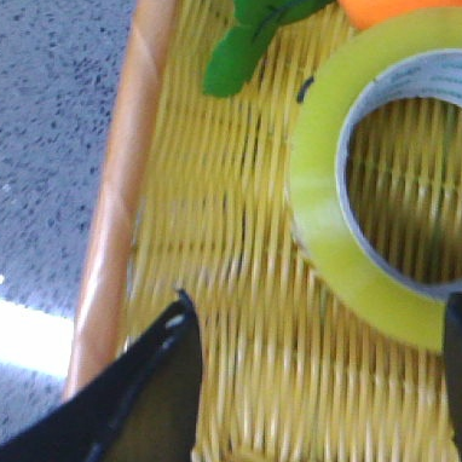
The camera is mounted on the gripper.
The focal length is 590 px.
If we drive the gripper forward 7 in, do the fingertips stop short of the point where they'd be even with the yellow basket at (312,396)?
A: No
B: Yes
A

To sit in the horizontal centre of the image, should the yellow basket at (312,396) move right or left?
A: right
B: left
B

